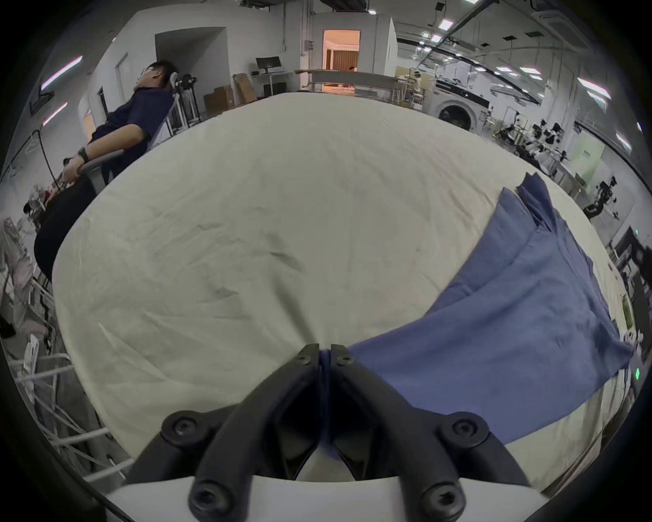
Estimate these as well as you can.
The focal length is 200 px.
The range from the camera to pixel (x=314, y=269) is 14.0 centimeters.
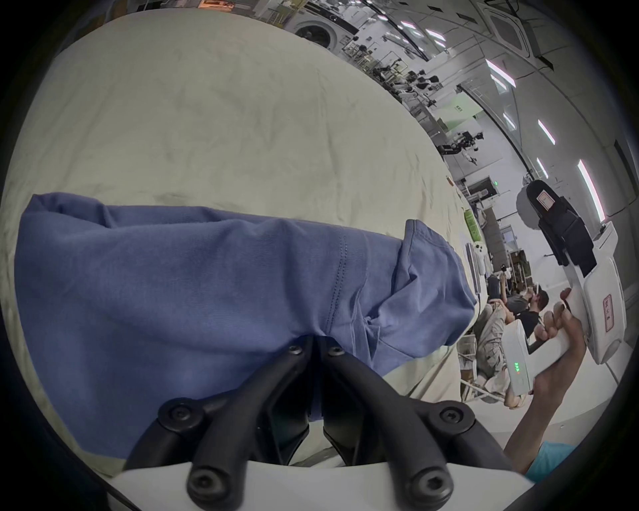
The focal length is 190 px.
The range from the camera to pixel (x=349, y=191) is 19.1 centimeters.
